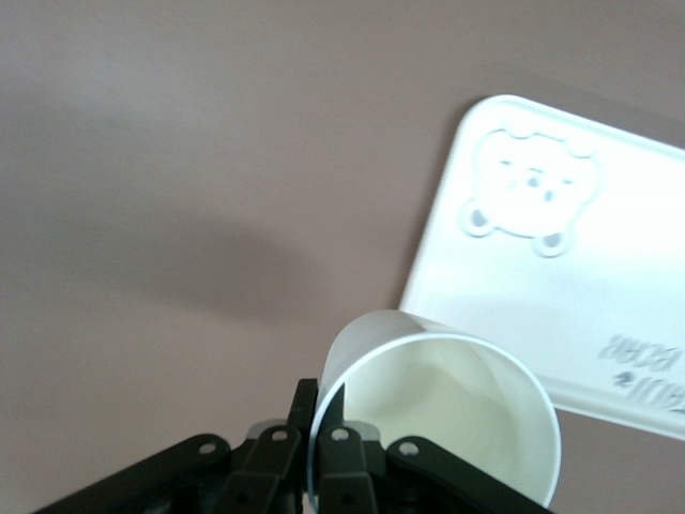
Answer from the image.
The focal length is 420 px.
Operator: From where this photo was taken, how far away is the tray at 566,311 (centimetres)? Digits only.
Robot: 33.6
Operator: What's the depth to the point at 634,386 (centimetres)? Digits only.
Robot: 35.4
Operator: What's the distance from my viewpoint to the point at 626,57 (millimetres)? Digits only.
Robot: 300
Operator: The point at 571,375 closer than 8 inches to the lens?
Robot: No.
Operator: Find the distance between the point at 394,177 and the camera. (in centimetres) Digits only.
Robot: 31.3
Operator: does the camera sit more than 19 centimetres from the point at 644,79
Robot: Yes.
